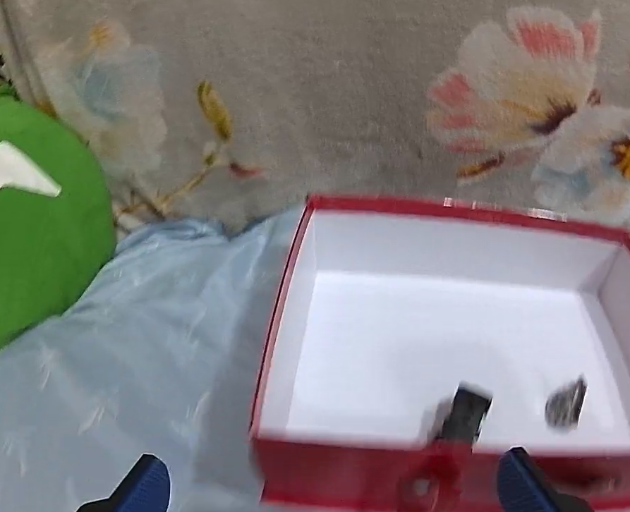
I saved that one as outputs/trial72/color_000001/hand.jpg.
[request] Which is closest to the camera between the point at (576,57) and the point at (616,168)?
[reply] the point at (576,57)
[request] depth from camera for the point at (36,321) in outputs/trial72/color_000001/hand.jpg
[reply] 41.1 cm
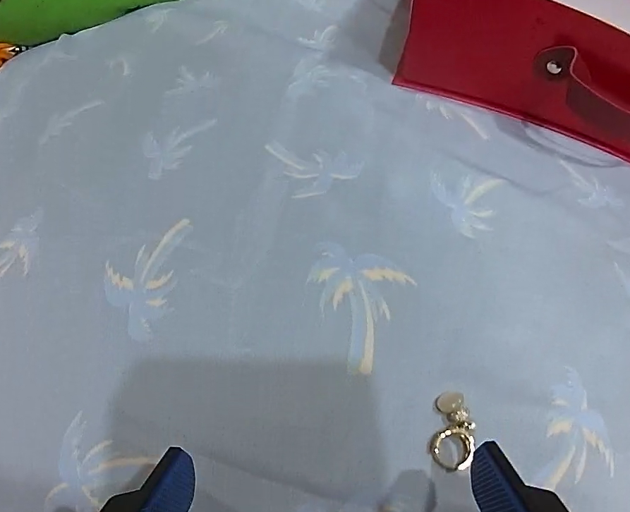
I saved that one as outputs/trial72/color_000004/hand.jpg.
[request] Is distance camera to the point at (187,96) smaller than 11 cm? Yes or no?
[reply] no
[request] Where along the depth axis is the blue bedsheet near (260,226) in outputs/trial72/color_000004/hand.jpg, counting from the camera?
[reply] 18.9 cm
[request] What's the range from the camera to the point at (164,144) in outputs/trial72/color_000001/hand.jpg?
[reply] 46.4 cm
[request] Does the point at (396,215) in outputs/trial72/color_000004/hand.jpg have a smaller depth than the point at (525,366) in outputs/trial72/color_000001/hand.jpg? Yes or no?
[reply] yes
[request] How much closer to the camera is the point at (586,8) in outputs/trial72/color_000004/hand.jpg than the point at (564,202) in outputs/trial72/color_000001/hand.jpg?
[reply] 27.8 cm
